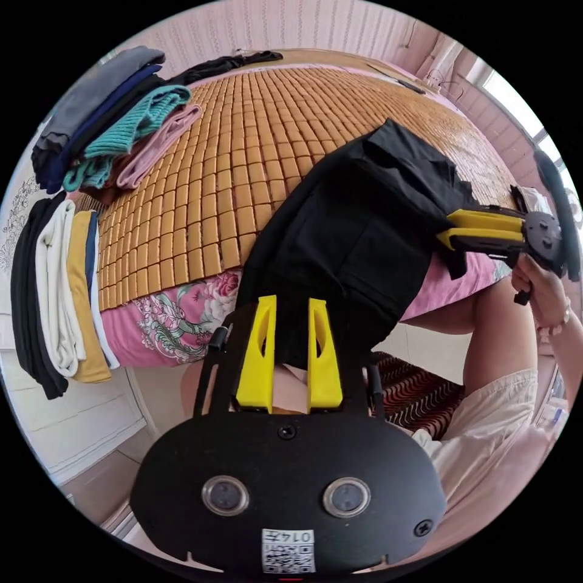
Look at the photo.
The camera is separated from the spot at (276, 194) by 28.6 cm.
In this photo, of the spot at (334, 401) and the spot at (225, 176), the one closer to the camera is the spot at (334, 401).
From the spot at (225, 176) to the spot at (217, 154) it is 9.6 cm.
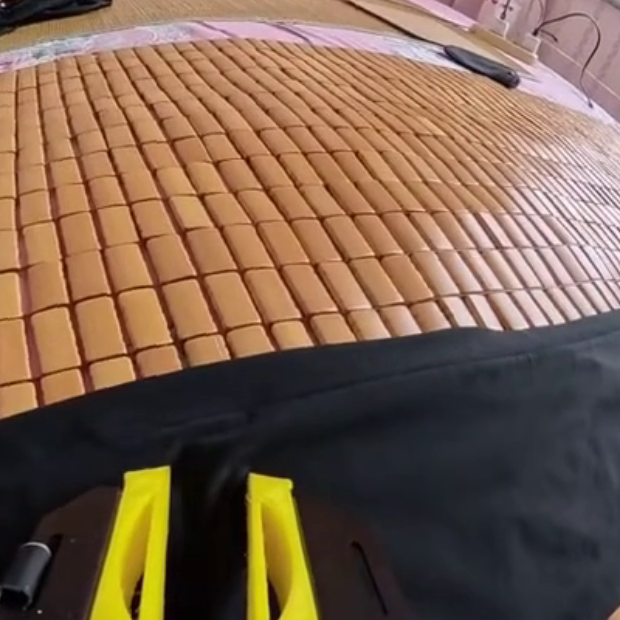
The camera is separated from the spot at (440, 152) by 58.4 cm.
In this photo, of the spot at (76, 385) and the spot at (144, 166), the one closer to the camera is the spot at (76, 385).
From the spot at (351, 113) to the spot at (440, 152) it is 12.4 cm.
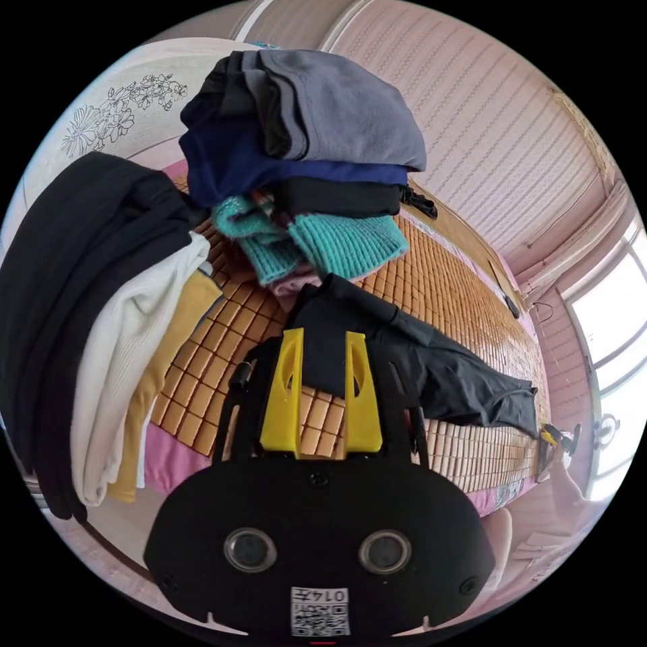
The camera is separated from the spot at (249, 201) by 21.8 cm.
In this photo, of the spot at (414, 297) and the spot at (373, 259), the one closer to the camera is the spot at (373, 259).
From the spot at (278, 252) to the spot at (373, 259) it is 15.7 cm.
